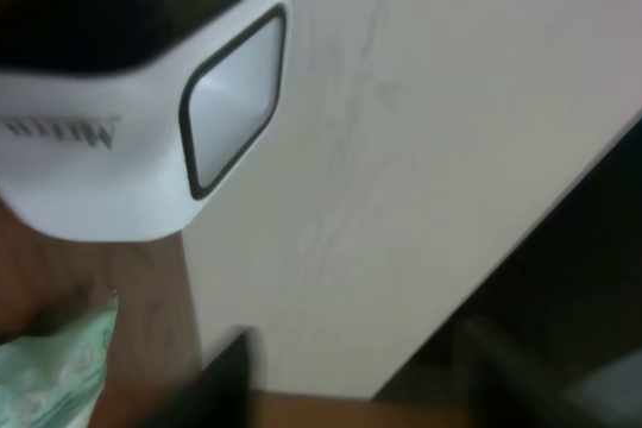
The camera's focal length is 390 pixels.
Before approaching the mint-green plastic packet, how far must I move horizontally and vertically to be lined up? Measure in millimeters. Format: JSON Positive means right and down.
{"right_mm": -128, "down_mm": 54}
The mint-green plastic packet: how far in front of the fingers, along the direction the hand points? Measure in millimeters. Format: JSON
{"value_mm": 42}
